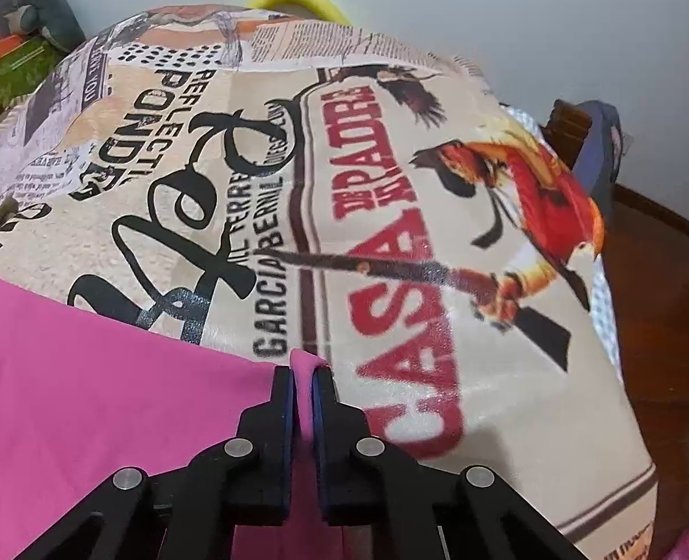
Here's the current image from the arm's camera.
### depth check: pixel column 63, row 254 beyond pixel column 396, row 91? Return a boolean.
False

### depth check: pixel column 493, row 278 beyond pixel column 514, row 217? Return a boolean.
False

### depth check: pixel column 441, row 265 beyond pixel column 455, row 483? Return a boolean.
True

